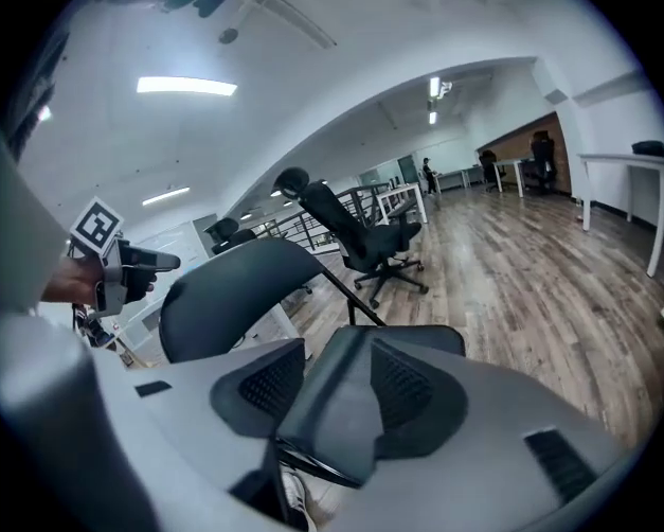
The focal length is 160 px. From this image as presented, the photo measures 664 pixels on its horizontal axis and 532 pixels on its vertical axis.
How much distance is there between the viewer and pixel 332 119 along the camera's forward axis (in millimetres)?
2007

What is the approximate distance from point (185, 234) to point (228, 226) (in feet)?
15.041

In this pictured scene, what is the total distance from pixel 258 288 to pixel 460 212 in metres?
3.446

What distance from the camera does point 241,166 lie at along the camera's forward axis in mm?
3422

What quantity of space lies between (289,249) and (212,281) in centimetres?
22.4

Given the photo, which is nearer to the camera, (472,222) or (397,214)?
(397,214)

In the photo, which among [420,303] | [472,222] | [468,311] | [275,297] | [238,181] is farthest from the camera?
[238,181]

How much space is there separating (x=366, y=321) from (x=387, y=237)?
1.932 ft

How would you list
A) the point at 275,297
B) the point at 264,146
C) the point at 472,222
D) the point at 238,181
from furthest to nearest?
the point at 238,181 → the point at 264,146 → the point at 472,222 → the point at 275,297

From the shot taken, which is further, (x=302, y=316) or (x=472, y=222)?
(x=472, y=222)

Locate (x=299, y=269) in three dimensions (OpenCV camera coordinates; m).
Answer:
(-0.094, 0.011, 0.451)

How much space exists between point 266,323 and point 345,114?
3.177m

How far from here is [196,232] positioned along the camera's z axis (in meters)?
4.126

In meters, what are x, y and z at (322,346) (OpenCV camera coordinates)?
(-0.065, 0.546, 1.024)

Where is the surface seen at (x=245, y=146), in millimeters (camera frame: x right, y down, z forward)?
(-2128, -2895, 3046)

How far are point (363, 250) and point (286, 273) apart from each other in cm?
67.6

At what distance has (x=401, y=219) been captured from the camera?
0.932 m

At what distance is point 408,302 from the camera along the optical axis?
3.490 feet

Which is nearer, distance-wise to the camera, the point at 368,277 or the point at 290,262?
the point at 290,262

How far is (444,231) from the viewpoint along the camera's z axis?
1.931m

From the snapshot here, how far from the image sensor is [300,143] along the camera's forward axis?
98.36 inches

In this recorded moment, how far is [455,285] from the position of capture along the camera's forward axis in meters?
0.985

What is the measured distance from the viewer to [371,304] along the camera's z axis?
3.812 ft
